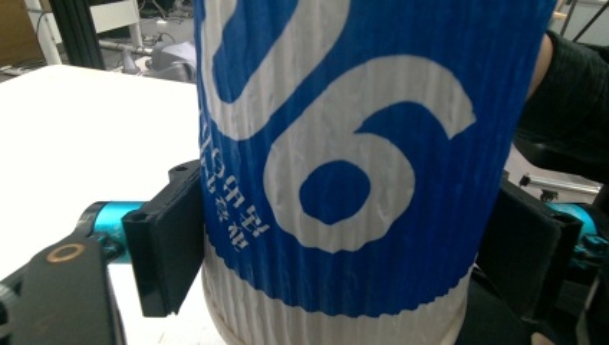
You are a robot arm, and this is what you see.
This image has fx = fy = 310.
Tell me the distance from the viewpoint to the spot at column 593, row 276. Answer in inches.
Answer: Roughly 2.5 in from the viewpoint.
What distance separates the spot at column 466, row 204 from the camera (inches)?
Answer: It's about 2.4 in away.
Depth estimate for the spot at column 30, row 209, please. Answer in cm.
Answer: Estimated at 25.6 cm.
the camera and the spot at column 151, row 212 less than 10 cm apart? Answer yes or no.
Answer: yes
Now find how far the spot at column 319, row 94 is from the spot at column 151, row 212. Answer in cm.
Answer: It comes to 4.5 cm.
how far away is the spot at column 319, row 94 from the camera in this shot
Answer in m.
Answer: 0.050 m, roughly.
